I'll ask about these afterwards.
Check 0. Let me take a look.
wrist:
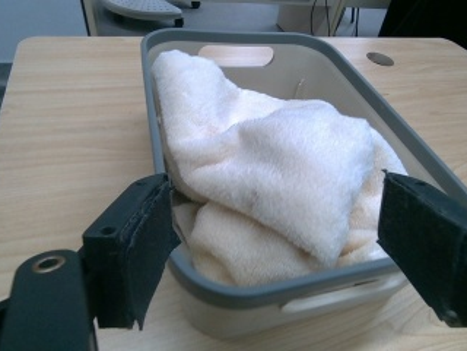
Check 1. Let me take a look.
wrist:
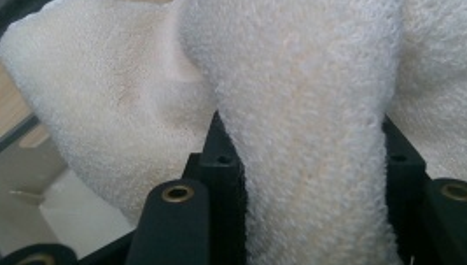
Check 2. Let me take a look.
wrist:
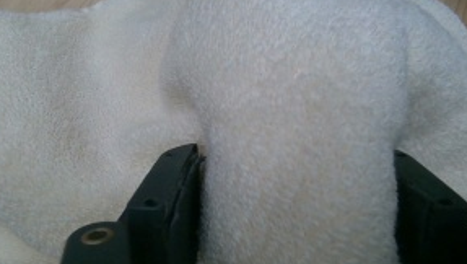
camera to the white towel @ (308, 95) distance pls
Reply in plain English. The range from the camera to the white towel @ (308, 95) is 8.5 cm.
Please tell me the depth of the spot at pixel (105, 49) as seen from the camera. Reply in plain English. Relative to the camera, the spot at pixel (105, 49) sits at a depth of 17.5 cm.
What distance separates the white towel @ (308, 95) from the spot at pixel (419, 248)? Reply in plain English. The distance separating the white towel @ (308, 95) and the spot at pixel (419, 248) is roughly 4.2 cm.
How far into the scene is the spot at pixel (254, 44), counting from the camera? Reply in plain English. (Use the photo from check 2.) Looking through the camera, the spot at pixel (254, 44) is about 9.2 cm away.
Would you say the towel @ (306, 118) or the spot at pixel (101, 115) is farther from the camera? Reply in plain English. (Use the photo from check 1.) Seen from the camera, of the towel @ (306, 118) and the spot at pixel (101, 115) the further one is the spot at pixel (101, 115).
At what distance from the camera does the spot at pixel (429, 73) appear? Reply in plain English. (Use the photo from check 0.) The spot at pixel (429, 73) appears at a camera distance of 53.0 cm.
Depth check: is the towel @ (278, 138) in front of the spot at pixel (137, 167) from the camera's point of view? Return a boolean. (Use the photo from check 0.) true
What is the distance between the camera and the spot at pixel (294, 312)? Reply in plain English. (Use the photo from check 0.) As far as I can tell, the spot at pixel (294, 312) is 17.4 cm from the camera.
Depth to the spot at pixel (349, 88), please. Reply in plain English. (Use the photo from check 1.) Looking through the camera, the spot at pixel (349, 88) is about 7.2 cm away.
